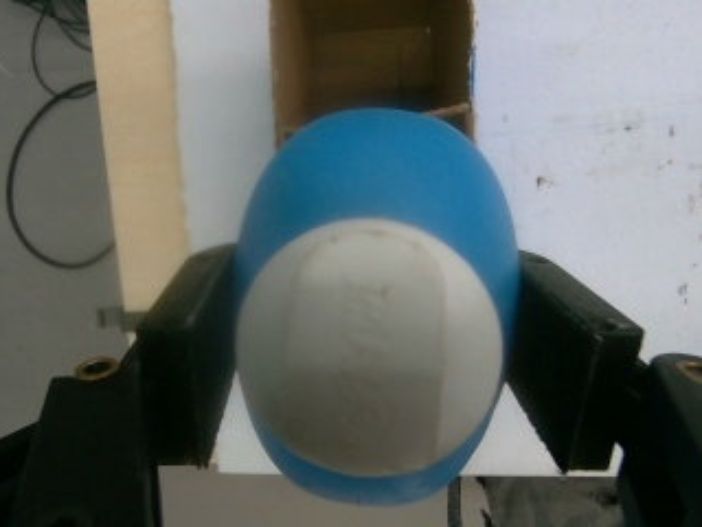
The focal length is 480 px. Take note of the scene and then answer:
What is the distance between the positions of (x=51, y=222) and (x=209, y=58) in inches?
34.49

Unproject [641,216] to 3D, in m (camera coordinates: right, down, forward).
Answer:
(0.230, -0.037, 0.394)

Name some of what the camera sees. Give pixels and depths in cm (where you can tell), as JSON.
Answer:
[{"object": "bottle", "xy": [378, 187]}, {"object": "box", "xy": [367, 55], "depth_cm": 38.7}]

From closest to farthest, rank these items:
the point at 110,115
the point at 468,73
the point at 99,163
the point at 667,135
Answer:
the point at 468,73, the point at 667,135, the point at 110,115, the point at 99,163

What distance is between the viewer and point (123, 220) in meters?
0.44

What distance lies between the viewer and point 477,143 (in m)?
0.40

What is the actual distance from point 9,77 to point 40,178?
235 millimetres

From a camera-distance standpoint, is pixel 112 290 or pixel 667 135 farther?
pixel 112 290

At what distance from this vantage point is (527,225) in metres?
0.40

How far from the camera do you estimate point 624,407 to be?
76 mm

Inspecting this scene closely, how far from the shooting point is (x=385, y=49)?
38.5cm

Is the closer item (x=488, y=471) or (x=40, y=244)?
(x=488, y=471)

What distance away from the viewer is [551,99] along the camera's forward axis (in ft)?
1.27

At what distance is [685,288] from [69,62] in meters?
1.18

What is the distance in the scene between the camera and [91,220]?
105.0 cm

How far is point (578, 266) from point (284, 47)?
29.1 centimetres

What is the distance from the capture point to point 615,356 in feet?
0.24

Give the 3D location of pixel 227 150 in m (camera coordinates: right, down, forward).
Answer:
(-0.109, -0.099, 0.409)
